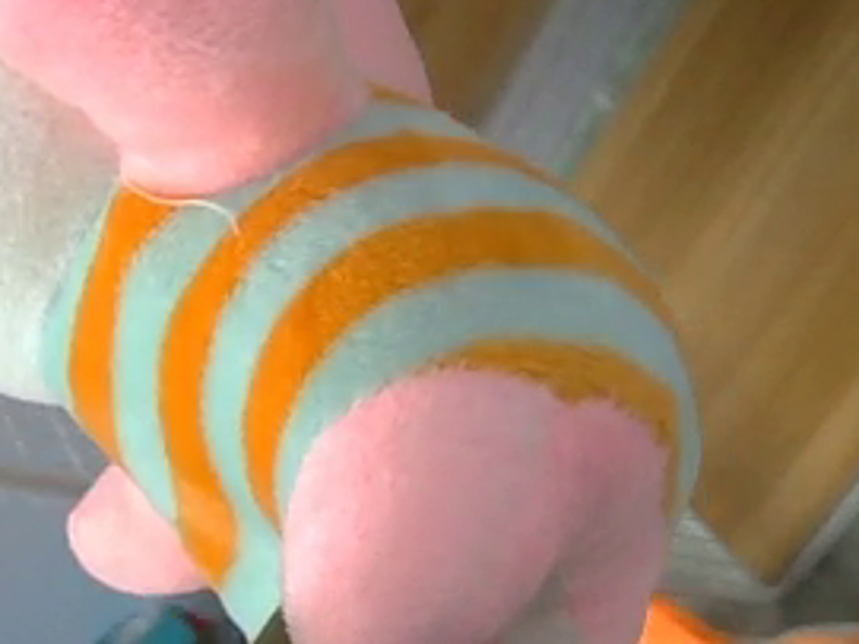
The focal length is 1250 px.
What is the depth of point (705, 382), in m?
0.481
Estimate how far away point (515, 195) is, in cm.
13.6
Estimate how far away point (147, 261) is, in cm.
14.3
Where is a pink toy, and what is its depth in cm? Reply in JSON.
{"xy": [71, 84], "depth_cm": 13.5}
